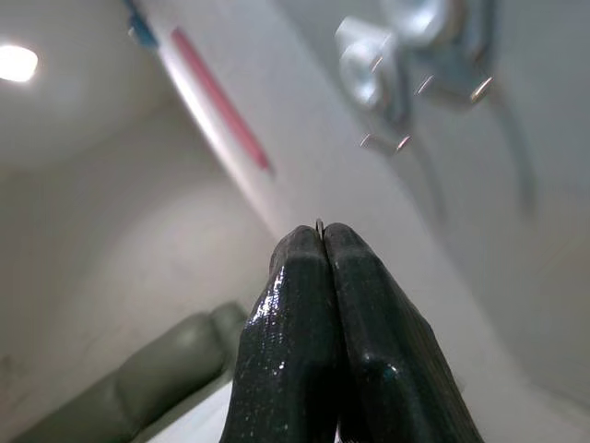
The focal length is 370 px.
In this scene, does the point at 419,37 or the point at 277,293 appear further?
the point at 419,37

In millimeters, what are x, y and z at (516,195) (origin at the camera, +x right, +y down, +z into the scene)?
(80, -8, 133)

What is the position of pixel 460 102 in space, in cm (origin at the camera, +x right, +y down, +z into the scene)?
(5.8, -4.1, 13.0)

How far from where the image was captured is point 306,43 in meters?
0.23

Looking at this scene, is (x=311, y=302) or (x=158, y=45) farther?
(x=158, y=45)

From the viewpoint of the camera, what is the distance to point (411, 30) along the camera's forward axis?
13.1cm

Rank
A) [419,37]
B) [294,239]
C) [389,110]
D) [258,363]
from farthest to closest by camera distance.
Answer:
[389,110], [419,37], [294,239], [258,363]

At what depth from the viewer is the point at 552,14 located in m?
0.09

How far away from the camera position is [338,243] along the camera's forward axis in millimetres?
81

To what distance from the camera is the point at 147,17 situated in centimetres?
96.3

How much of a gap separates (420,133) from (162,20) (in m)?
0.78

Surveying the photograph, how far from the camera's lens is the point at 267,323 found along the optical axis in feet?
0.20

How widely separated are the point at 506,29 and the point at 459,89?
2.9 cm

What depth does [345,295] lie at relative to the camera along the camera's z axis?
6.6 cm

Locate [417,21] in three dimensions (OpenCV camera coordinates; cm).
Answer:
(4.2, -6.7, 12.5)

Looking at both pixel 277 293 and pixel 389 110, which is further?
pixel 389 110

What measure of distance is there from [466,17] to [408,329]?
9.7 cm

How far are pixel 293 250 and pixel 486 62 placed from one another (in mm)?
85

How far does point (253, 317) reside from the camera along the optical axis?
6.6 centimetres

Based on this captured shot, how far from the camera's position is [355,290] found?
66 millimetres

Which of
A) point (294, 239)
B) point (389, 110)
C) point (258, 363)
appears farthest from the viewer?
point (389, 110)
